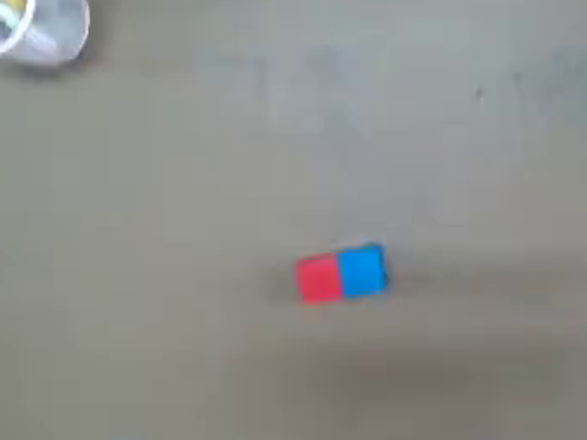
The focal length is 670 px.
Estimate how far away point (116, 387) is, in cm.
61.6
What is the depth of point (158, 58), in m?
0.57
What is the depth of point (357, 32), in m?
0.56
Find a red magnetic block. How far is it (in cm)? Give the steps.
Position in the image: (317, 272)
Endpoints: (317, 257), (321, 300)
Size in pixels = sqrt((321 - 317)^2 + (300 - 257)^2) = 43 px
Actual size ≈ 3.7 cm
Distance = focal length * actual size / size in pixels = 670 * 3.7 / 43 = 57.7 cm
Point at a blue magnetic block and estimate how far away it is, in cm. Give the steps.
Position in the image: (364, 272)
Endpoints: (360, 248), (367, 294)
Size in pixels = sqrt((367 - 360)^2 + (294 - 248)^2) = 47 px
Actual size ≈ 3.9 cm
Distance = focal length * actual size / size in pixels = 670 * 3.9 / 47 = 55.6 cm
